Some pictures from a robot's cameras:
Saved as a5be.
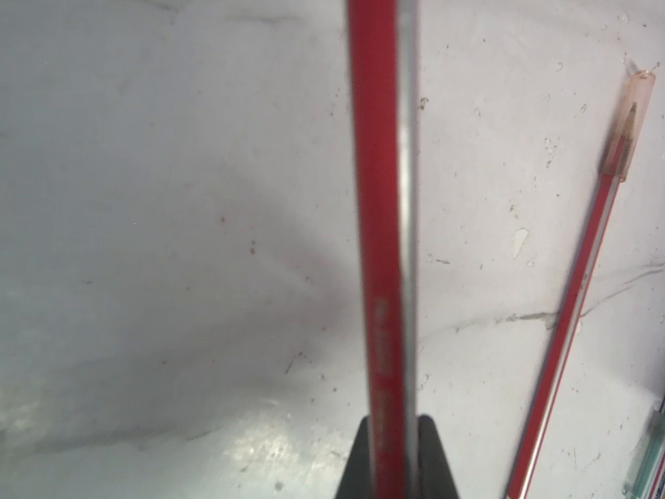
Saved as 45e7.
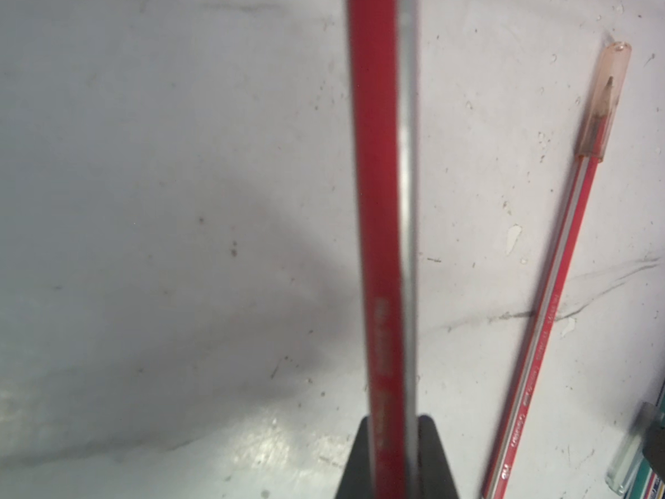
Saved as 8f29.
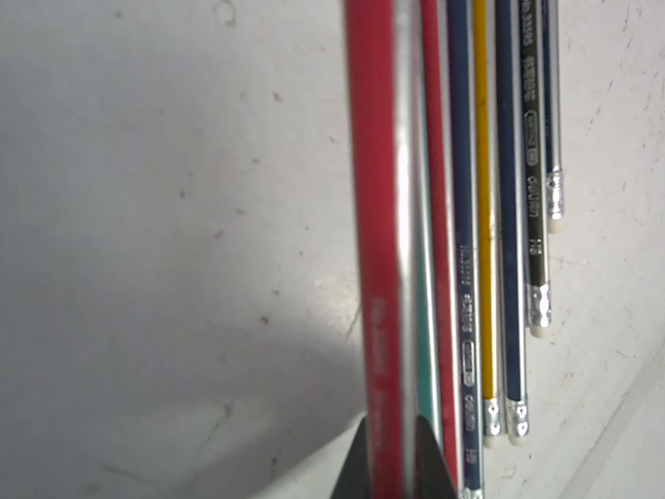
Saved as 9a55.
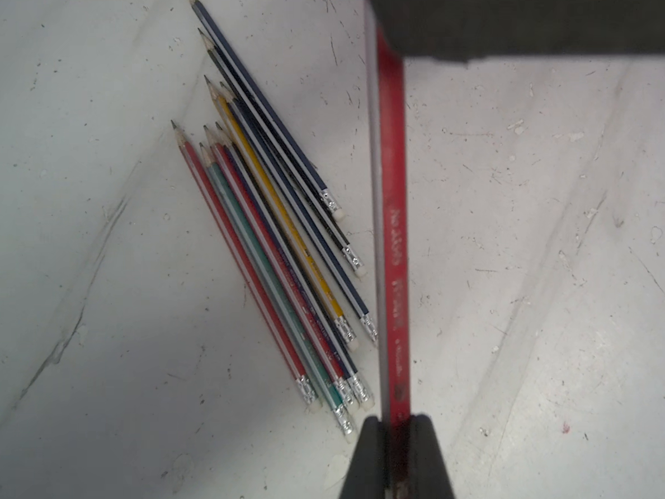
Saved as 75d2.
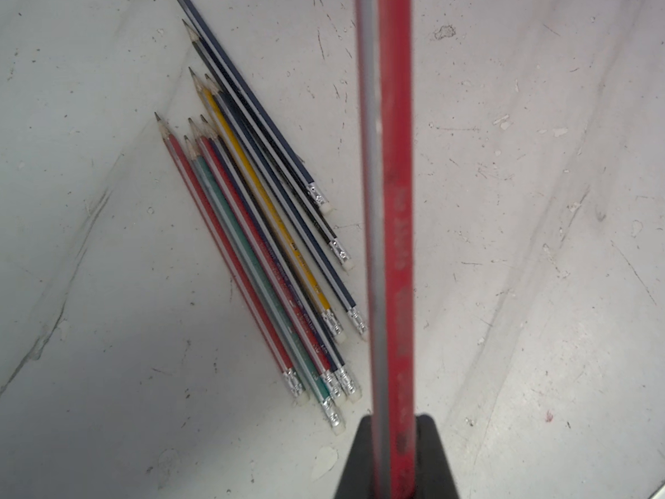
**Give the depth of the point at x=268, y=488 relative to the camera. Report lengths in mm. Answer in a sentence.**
The range from the camera to the point at x=268, y=488 is 224 mm.

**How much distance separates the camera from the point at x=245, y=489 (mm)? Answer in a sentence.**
The estimated depth of the point at x=245, y=489 from the camera is 226 mm.

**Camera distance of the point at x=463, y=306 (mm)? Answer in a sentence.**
By my estimate, the point at x=463, y=306 is 217 mm from the camera.

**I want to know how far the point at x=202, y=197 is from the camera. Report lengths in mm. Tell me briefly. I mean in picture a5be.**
The depth at the point at x=202, y=197 is 100 mm.

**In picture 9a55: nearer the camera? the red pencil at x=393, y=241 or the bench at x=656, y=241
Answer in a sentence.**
Of the red pencil at x=393, y=241 and the bench at x=656, y=241, the one in front from the camera's view is the red pencil.

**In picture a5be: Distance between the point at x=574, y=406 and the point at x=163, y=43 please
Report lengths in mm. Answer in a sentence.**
The distance from the point at x=574, y=406 to the point at x=163, y=43 is 203 mm.

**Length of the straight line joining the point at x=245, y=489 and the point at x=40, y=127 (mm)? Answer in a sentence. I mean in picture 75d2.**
The segment joining the point at x=245, y=489 and the point at x=40, y=127 has a length of 240 mm.

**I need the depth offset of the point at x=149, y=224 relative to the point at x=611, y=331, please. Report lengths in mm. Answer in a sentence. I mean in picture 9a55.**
How much farther the point at x=149, y=224 is than the point at x=611, y=331 from the camera: 57 mm.

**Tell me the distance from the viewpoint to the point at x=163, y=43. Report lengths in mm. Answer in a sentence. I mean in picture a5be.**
By my estimate, the point at x=163, y=43 is 92 mm from the camera.

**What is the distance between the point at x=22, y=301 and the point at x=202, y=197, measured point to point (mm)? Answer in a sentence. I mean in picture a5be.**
The segment joining the point at x=22, y=301 and the point at x=202, y=197 has a length of 40 mm.

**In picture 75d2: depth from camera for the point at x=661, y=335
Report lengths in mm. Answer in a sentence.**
Relative to the camera, the point at x=661, y=335 sits at a depth of 197 mm.

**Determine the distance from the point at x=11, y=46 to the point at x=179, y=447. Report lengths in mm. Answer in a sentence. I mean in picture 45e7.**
Measured point to point, the point at x=11, y=46 and the point at x=179, y=447 are 89 mm apart.

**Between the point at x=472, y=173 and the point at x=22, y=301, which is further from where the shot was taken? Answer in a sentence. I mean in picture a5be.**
When the point at x=22, y=301 and the point at x=472, y=173 are compared by camera distance, the farther is the point at x=472, y=173.

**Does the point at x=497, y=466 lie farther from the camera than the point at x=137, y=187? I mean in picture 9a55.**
no

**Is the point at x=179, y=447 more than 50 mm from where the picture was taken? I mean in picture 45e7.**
yes

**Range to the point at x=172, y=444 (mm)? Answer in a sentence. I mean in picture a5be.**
In camera coordinates, the point at x=172, y=444 has a depth of 108 mm.

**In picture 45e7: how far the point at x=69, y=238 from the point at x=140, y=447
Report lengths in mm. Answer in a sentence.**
The 3D distance between the point at x=69, y=238 and the point at x=140, y=447 comes to 49 mm.

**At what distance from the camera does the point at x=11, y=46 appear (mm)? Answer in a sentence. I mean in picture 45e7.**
The distance from the camera to the point at x=11, y=46 is 82 mm.

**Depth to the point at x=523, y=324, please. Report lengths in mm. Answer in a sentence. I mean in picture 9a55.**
The point at x=523, y=324 lies at roughly 207 mm from the camera.

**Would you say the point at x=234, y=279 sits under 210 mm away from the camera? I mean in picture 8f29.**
yes

